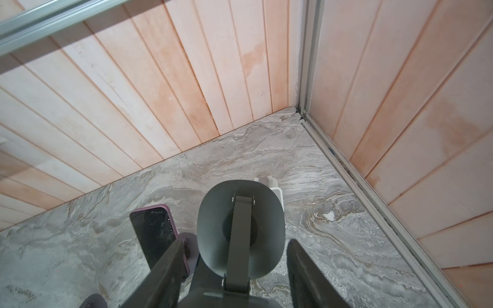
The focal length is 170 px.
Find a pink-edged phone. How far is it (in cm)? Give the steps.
Location: (151, 219)
Edge pixels: (138, 241), (175, 226)
Span in the image = √((175 − 138)² + (241 − 226)²) = 40 px
True span ≈ 7.3 cm
Distance = focal length × true span / span in the image = 170 × 7.3 / 40 = 31.0 cm
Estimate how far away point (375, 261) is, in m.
0.30
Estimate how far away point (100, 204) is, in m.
0.52
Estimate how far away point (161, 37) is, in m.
0.35
